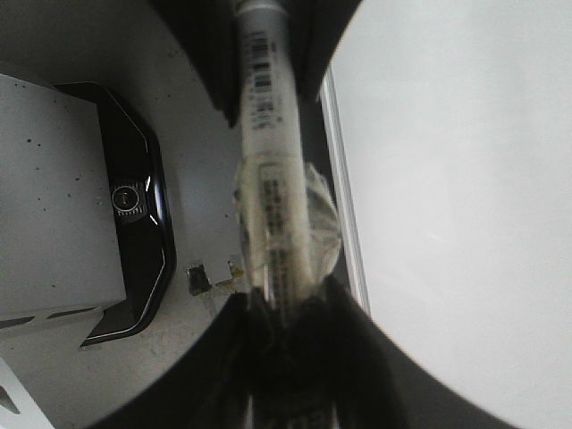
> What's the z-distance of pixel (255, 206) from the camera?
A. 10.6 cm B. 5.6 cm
A
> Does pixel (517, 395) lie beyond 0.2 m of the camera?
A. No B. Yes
B
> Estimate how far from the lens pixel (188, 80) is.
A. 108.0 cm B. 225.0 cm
A
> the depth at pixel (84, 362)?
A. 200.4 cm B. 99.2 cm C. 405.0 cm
B
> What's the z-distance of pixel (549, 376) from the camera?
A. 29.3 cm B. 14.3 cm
A
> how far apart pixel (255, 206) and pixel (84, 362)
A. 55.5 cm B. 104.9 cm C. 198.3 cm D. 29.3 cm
B
